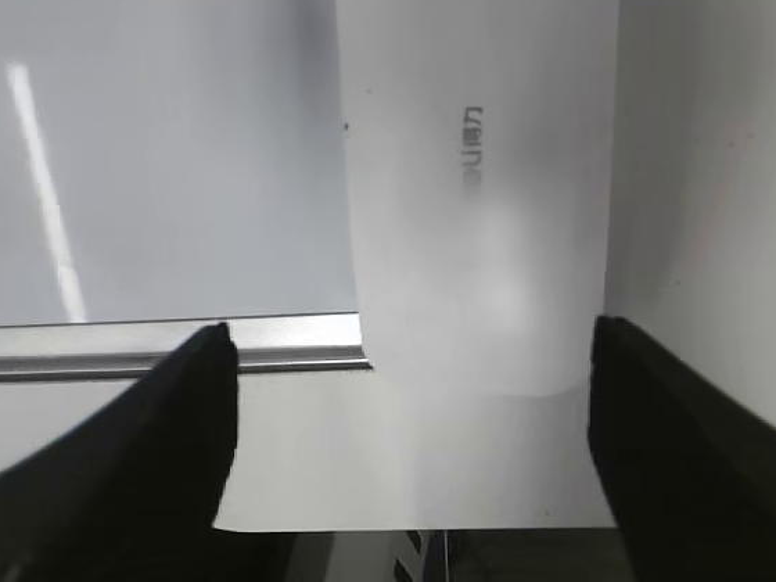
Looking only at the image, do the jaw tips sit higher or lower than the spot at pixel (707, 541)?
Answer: Higher
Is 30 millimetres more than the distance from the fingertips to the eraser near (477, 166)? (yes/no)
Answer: No
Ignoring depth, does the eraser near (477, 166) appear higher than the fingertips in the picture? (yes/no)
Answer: Yes
